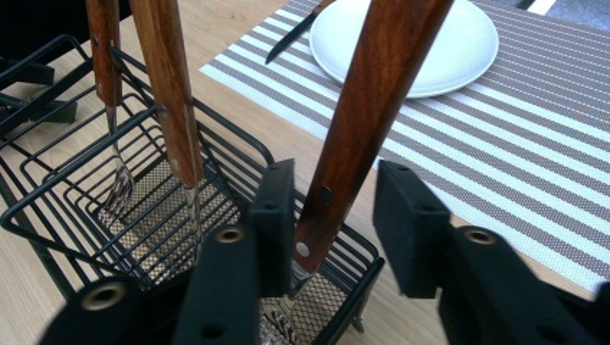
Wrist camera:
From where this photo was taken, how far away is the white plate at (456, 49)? The distance from the camera to the white plate at (456, 49) is 34.2 centimeters.
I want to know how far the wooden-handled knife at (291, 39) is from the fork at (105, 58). A straight line from the wooden-handled knife at (291, 39) to the fork at (105, 58) would be 26.5 centimeters long.
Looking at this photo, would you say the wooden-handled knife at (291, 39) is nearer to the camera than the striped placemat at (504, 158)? no
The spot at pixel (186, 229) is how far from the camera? The spot at pixel (186, 229) is at a depth of 25.7 centimeters.
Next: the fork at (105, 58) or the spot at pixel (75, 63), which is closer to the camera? From the camera's viewpoint, the closer of the fork at (105, 58) and the spot at pixel (75, 63) is the fork at (105, 58).
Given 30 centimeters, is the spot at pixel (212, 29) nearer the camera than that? no
